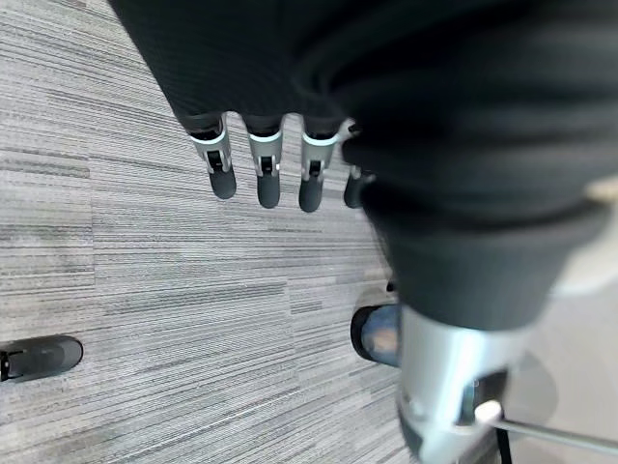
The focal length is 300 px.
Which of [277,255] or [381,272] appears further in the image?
[381,272]

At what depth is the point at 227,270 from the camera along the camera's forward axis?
2.184 ft

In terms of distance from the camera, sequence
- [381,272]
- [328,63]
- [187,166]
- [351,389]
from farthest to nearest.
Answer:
[381,272] → [351,389] → [187,166] → [328,63]

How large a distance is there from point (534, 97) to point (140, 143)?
693 mm

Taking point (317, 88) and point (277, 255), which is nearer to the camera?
point (317, 88)

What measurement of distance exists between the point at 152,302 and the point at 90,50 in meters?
0.485

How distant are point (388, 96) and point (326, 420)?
85.0 centimetres

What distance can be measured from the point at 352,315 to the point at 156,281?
1.713 feet

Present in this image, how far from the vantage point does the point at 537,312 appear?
66 millimetres

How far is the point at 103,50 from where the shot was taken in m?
0.576

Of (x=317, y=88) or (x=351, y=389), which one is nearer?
(x=317, y=88)

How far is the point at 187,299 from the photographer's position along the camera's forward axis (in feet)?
2.001

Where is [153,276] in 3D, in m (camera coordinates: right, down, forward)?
(-0.309, 0.052, 0.576)

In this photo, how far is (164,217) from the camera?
0.605 metres

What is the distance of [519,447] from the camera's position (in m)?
1.225

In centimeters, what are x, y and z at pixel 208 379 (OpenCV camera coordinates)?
(-21.8, 26.2, 61.3)

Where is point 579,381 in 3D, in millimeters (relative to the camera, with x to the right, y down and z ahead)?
(962, 480, 1098)

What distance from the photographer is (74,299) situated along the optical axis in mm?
504

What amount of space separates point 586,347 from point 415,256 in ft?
4.860

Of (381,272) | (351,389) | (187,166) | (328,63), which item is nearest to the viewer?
(328,63)

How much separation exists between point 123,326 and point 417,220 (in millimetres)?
616

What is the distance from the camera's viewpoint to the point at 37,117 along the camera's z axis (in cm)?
50.8

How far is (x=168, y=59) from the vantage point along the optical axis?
7.5 centimetres
